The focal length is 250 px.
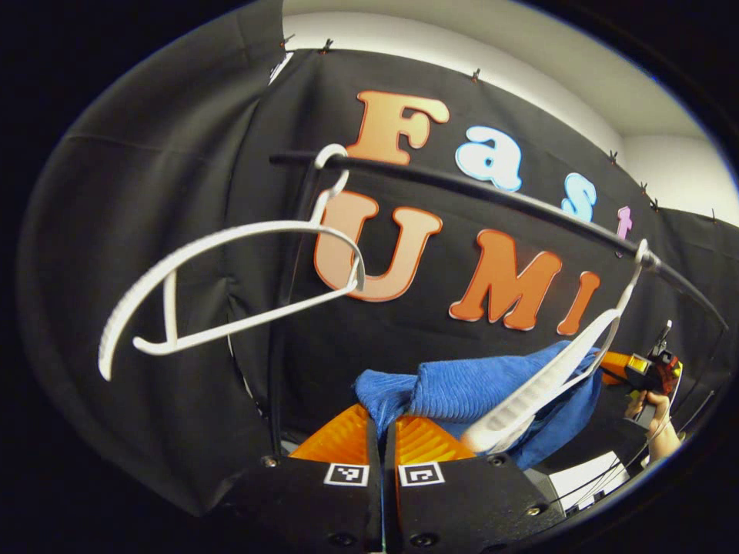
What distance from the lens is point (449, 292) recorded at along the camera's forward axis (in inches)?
26.62

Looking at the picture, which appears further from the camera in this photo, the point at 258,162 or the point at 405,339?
the point at 405,339

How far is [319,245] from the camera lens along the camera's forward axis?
66.3 cm

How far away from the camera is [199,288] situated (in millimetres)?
551

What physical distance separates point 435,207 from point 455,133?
0.287 meters

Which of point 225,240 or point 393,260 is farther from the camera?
point 393,260

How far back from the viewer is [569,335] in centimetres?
69.1

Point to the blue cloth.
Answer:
[476,388]

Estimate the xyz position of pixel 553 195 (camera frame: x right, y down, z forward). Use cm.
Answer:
(61.0, -31.5, 61.4)

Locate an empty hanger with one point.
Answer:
[222,297]

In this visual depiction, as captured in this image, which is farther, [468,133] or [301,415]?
[301,415]

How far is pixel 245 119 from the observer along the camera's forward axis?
1.663 ft

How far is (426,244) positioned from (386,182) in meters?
0.217

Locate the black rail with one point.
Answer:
[476, 188]

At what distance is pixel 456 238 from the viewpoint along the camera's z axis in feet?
2.091

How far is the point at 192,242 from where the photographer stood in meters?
0.493

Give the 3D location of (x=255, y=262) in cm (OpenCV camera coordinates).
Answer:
(-33.0, -4.7, 65.6)

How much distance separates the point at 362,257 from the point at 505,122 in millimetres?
709

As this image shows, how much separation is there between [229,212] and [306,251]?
0.881 feet

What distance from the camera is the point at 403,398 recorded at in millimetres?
120
